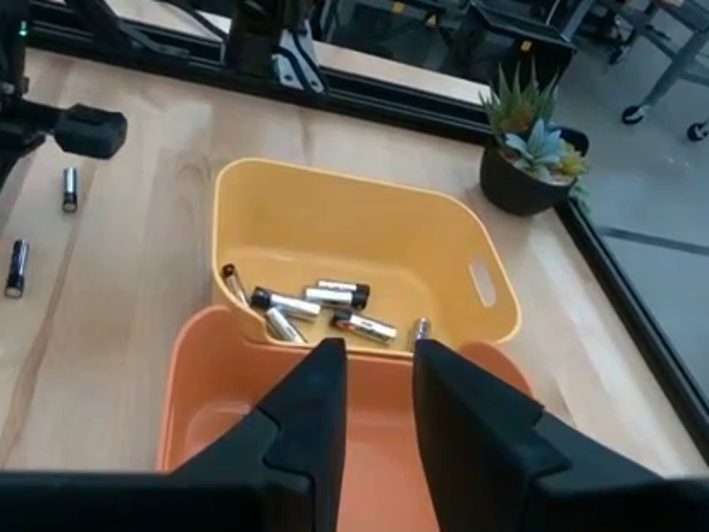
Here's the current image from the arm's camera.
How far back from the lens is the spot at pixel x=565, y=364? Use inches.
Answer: 18.4 inches
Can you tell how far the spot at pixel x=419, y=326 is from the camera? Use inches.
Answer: 16.9 inches
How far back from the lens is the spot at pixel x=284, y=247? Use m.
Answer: 0.436 meters
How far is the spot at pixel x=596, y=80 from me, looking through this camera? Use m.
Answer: 3.731 meters
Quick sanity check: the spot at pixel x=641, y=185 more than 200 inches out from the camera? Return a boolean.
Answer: false
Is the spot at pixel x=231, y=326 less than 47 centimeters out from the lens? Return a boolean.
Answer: true
